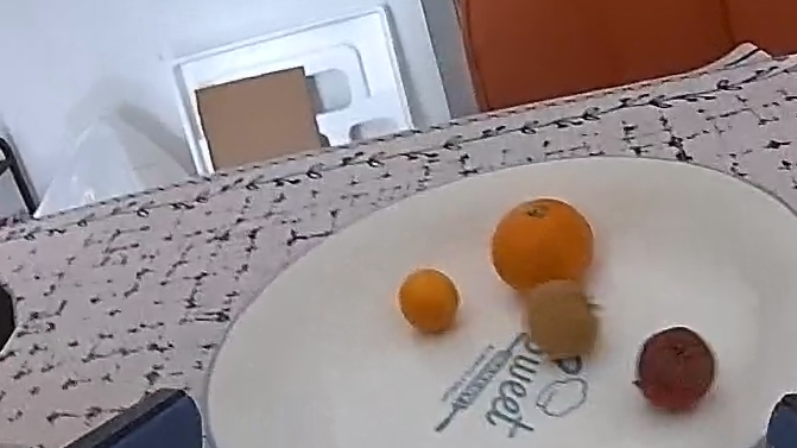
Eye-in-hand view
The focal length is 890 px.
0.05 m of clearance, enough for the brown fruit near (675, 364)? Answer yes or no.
yes
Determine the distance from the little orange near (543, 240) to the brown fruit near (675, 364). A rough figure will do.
0.08 m
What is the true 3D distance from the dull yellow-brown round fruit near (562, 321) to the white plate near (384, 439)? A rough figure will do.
0.07 m
